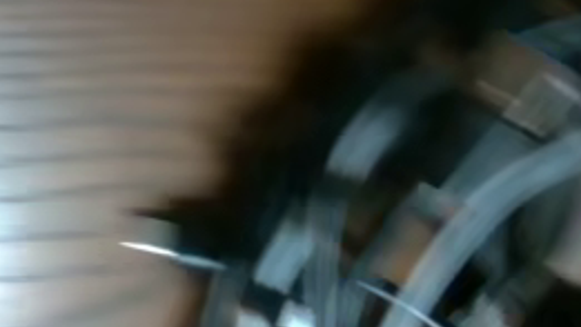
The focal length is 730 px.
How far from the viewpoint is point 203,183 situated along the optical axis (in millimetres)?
162

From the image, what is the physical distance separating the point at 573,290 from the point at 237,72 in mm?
107

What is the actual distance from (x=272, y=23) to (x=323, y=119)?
0.024 m

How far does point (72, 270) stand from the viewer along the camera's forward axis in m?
0.156

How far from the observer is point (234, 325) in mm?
159

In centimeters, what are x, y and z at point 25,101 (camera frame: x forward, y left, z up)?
(13.1, 5.0, 1.2)

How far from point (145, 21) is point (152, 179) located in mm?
36

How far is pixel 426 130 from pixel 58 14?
0.081 meters

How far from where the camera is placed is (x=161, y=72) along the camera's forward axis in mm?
143

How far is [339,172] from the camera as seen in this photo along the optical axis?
15.4 centimetres

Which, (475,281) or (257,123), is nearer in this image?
(257,123)

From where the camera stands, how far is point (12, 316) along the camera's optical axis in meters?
0.154

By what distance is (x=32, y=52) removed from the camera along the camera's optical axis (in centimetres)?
12.8

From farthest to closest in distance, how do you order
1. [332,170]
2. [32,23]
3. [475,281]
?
[475,281], [332,170], [32,23]

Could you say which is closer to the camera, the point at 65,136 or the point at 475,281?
the point at 65,136

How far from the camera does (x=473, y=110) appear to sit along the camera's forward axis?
0.165m

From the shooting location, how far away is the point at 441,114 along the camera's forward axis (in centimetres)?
16.1

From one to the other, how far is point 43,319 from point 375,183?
0.080 metres

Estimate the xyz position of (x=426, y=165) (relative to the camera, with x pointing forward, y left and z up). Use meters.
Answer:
(0.164, -0.029, -0.001)

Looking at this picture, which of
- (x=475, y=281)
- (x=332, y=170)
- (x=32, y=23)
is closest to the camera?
(x=32, y=23)

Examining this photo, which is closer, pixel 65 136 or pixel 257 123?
pixel 65 136

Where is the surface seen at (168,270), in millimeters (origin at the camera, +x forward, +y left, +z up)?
(170, 29, -25)

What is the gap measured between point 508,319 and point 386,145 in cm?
7.5
